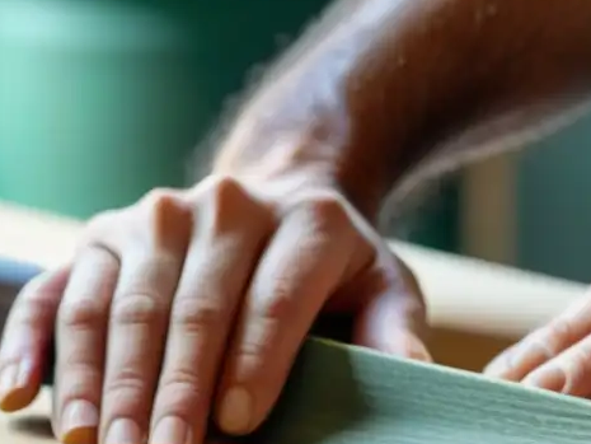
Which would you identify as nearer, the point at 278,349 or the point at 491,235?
the point at 278,349

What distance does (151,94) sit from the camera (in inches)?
96.4

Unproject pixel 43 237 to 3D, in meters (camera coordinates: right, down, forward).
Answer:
(-0.16, 0.01, 1.44)

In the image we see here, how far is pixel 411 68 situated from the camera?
138cm

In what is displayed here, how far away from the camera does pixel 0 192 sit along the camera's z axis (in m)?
2.58

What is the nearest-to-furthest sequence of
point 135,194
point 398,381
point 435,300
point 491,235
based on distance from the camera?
point 398,381
point 435,300
point 135,194
point 491,235

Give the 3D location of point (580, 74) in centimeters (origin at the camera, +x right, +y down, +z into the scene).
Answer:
(18, -9, 146)

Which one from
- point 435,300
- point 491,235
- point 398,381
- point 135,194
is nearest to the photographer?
point 398,381

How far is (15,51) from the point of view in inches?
99.6

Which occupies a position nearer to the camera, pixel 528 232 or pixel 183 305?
pixel 183 305

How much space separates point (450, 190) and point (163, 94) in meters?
0.46

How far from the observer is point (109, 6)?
2.47m

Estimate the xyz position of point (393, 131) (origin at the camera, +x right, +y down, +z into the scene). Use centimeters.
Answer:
(6, -5, 134)

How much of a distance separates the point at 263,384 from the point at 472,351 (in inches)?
7.6

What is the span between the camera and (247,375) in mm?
1011

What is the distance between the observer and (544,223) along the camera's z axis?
130 inches

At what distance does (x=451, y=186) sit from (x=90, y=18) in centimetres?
52

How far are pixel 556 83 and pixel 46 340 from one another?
0.49 m

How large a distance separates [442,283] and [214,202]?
258 millimetres

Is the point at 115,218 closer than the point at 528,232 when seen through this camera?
Yes

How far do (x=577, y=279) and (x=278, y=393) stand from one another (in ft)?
7.67

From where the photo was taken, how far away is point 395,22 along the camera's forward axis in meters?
1.40

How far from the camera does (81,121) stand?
2.48m
